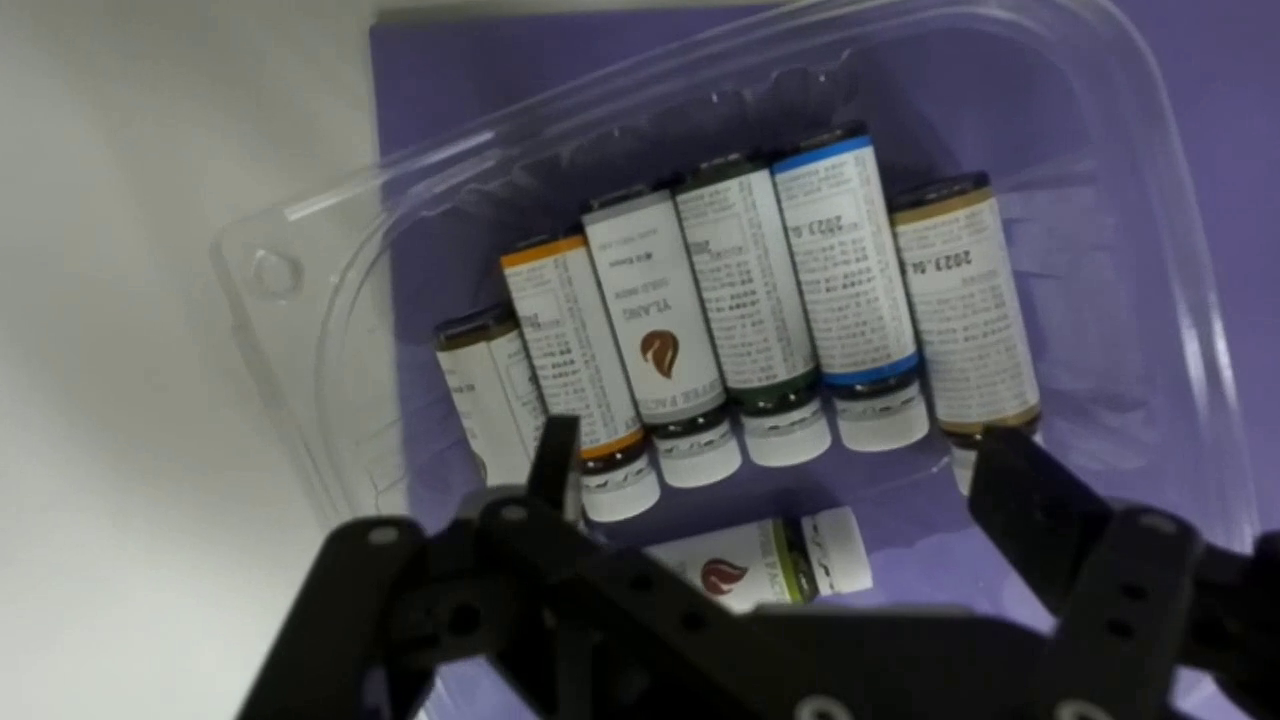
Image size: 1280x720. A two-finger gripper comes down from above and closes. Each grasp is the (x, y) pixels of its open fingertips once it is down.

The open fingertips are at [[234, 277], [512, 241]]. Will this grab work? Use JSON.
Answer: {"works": true}

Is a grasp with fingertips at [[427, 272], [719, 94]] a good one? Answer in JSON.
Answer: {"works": false, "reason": "finger_hits_object"}

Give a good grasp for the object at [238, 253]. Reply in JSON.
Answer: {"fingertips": [[351, 154], [399, 363]]}

